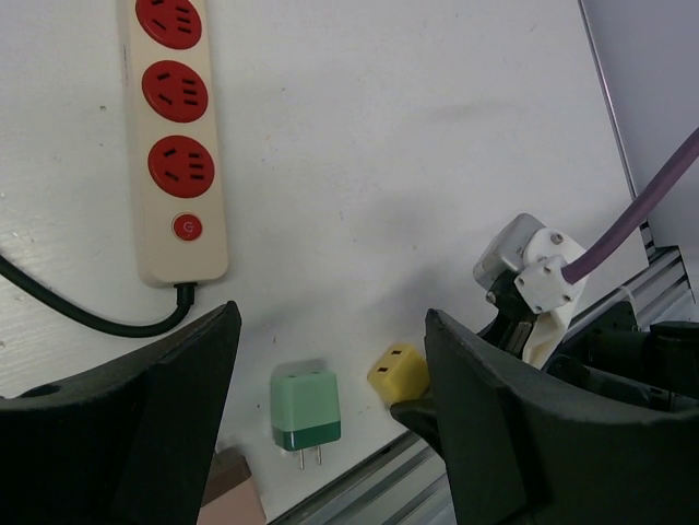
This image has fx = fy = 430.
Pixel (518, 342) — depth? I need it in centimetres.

The camera is 22.9cm from pixel (518, 342).

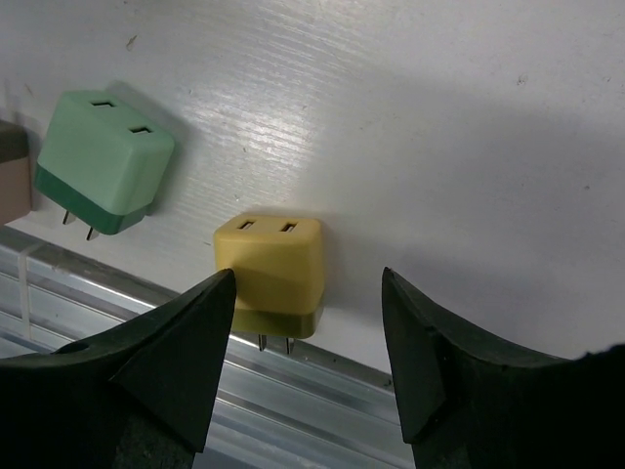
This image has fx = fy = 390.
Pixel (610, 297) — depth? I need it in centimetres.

The camera is 14.8cm from pixel (610, 297).

